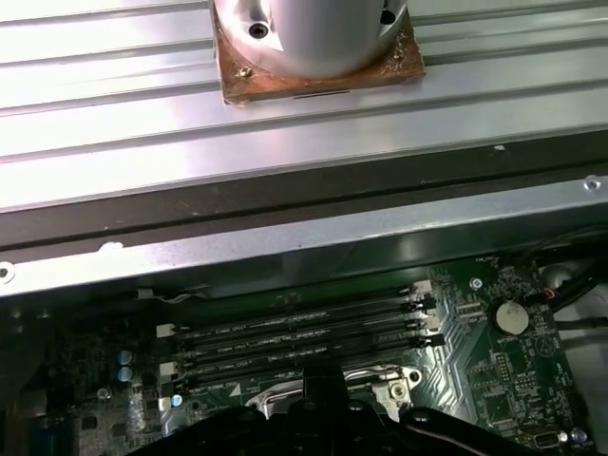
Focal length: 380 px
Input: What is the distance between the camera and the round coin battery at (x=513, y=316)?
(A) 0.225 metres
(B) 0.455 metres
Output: A
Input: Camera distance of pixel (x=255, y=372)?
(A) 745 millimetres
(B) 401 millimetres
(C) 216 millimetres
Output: C
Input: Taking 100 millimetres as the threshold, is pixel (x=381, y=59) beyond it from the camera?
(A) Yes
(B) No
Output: A
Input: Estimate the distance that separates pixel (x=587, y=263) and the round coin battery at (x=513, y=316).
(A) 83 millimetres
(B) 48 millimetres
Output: A
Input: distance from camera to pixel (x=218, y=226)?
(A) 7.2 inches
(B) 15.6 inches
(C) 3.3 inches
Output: C
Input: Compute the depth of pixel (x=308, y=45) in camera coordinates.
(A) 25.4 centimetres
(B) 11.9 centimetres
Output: A
